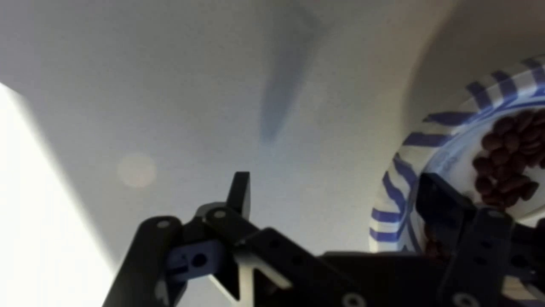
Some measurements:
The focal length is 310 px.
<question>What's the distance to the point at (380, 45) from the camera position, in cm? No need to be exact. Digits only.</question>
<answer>16</answer>
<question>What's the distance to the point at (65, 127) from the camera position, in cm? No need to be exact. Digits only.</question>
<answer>20</answer>
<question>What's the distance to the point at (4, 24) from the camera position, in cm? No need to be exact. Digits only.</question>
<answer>18</answer>
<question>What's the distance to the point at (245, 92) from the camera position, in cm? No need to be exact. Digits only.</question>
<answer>17</answer>
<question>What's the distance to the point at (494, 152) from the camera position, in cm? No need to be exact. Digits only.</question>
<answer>16</answer>
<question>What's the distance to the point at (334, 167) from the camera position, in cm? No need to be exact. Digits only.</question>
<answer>18</answer>
